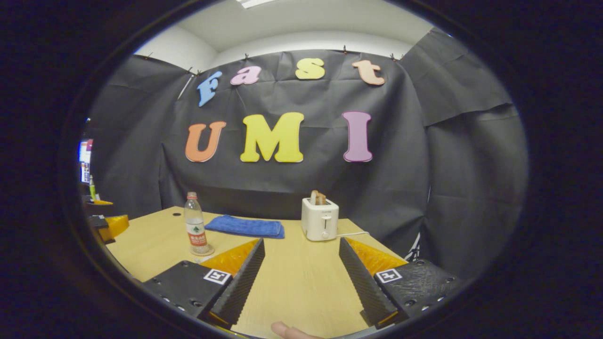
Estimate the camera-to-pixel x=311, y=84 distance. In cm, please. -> around 72.0 cm
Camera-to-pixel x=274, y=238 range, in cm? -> around 59.5 cm
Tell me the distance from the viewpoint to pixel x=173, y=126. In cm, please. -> around 74.9 cm
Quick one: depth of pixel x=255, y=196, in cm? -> around 79.4 cm
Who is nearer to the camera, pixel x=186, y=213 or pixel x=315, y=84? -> pixel x=186, y=213
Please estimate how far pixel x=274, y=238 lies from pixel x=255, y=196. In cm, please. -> around 29.7 cm
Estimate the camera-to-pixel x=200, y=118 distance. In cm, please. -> around 78.0 cm
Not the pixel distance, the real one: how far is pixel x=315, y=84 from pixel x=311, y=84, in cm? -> around 2.6 cm
